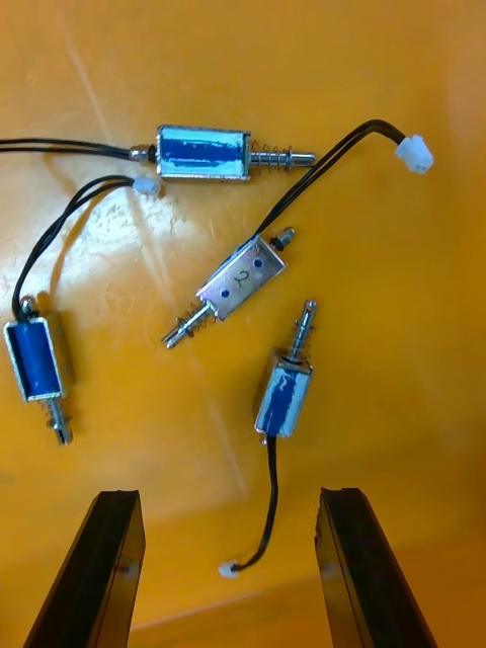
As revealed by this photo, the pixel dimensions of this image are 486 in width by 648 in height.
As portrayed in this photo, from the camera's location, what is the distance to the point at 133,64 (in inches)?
5.23

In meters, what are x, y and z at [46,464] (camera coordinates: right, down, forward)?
(-0.079, 0.063, 0.167)

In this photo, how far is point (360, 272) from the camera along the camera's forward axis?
0.151 metres

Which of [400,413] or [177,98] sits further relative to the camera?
[400,413]

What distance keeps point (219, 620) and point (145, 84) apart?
22.7cm

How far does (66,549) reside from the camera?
0.178 metres

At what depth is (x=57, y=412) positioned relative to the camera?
15.0cm

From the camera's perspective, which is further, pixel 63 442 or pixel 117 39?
pixel 63 442

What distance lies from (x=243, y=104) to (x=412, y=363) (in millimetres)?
118

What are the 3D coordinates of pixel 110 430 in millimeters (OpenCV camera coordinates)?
(-51, 48, 164)

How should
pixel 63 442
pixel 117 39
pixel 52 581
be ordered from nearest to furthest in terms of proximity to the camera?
pixel 117 39 < pixel 63 442 < pixel 52 581

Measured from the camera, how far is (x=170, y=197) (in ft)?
0.470

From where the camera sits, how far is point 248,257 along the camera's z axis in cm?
13.3

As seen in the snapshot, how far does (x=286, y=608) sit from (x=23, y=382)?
0.151 m

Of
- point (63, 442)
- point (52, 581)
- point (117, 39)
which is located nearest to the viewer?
point (117, 39)

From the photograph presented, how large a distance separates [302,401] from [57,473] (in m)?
0.108

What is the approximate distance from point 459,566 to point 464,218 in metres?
0.147

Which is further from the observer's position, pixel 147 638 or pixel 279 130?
pixel 147 638

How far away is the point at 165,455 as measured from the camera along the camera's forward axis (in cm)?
16.7

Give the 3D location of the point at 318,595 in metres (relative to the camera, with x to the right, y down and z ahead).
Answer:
(0.039, 0.128, 0.178)

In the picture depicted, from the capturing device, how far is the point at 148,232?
14.6cm

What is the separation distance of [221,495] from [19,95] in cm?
17.2

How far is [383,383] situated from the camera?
162 millimetres
